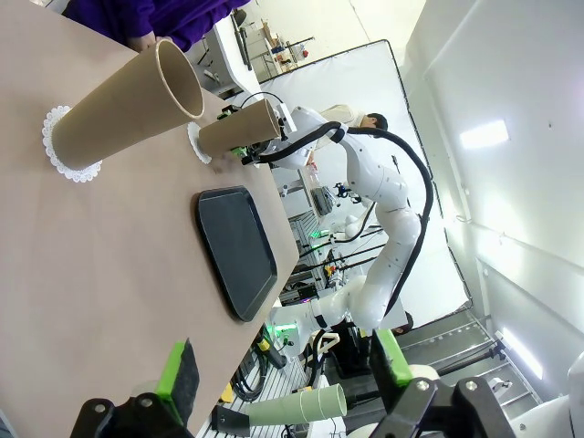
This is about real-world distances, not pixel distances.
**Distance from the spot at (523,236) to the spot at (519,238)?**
0.1 m.

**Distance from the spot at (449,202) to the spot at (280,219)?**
3.8 m.

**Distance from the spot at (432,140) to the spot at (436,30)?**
1.6 m.

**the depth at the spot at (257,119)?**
0.7 m.

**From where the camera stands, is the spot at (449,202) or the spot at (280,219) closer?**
The spot at (280,219).

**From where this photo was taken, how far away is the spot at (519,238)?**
2.6 m.

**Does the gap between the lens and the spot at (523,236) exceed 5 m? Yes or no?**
No.

